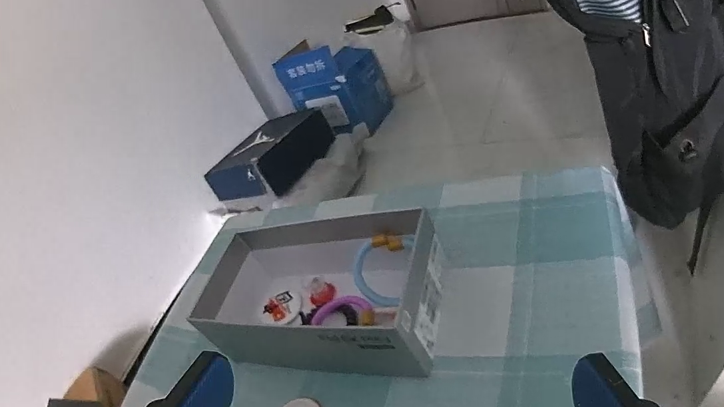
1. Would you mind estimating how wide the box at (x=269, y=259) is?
roughly 0.114 m
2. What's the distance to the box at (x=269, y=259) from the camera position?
roughly 0.361 m
